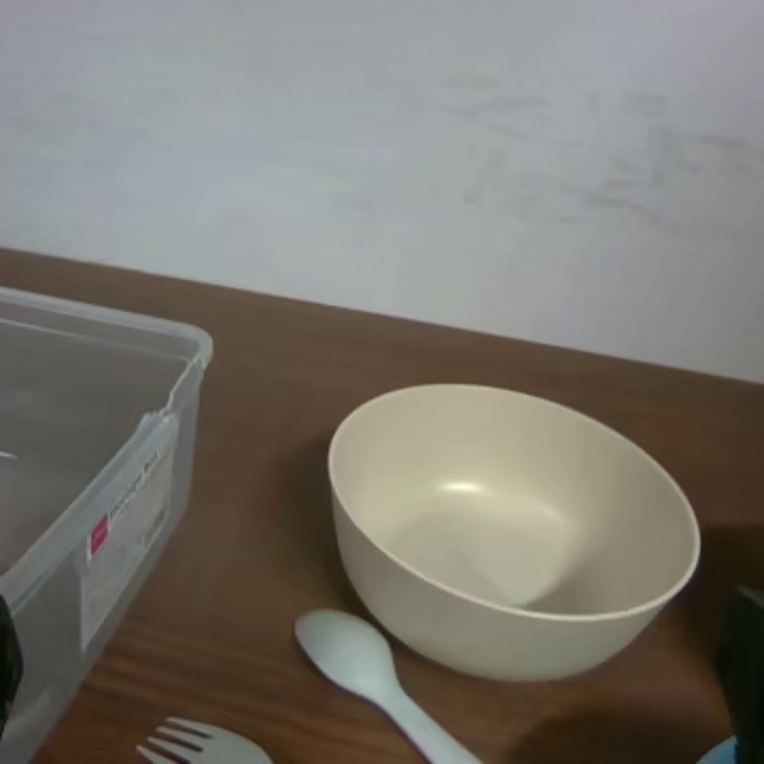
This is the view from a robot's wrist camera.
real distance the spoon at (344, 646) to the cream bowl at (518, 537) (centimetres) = 13
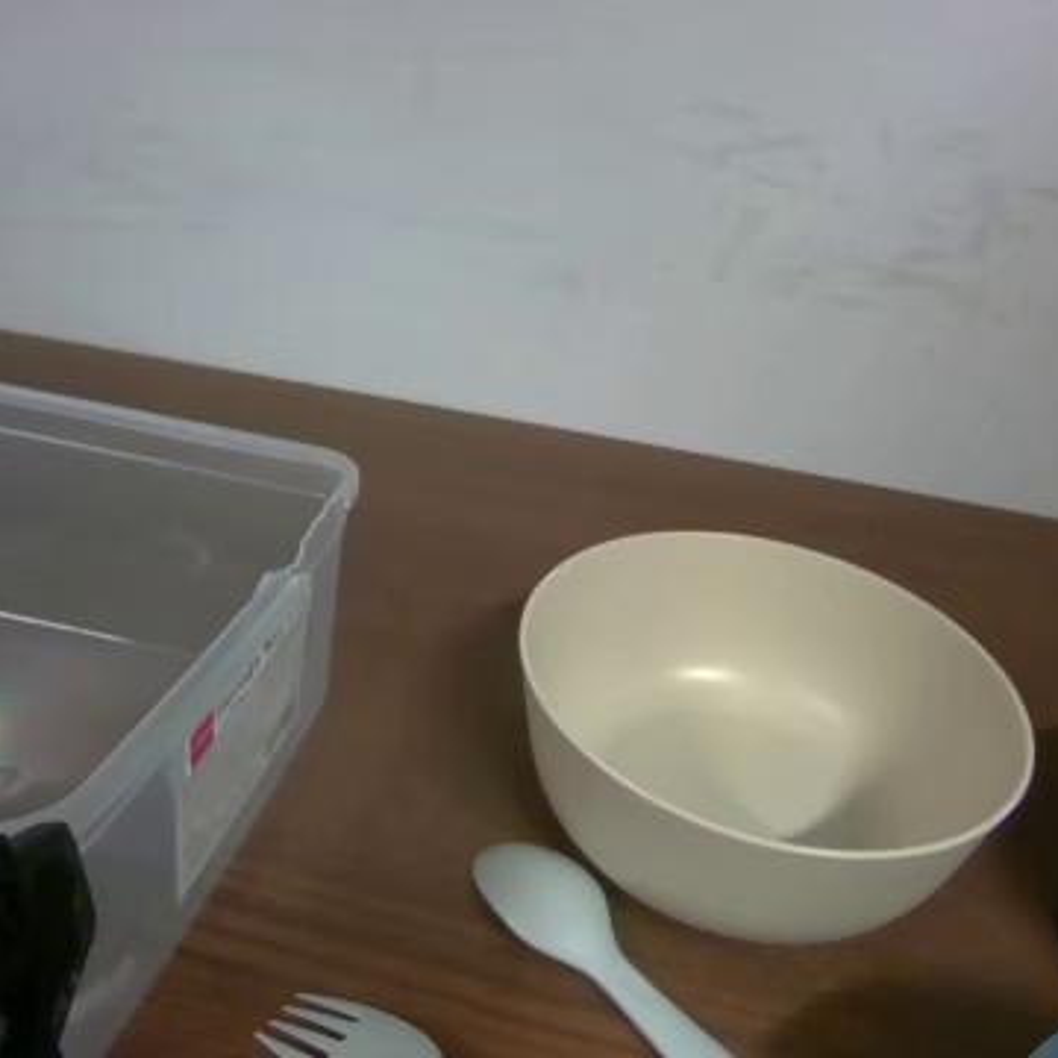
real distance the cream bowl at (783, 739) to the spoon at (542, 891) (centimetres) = 13
